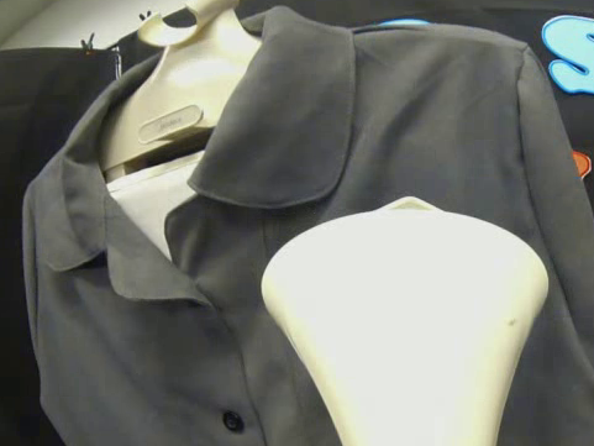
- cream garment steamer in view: Y
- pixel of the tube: not in view
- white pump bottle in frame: N
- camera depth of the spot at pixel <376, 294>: 4.5 inches
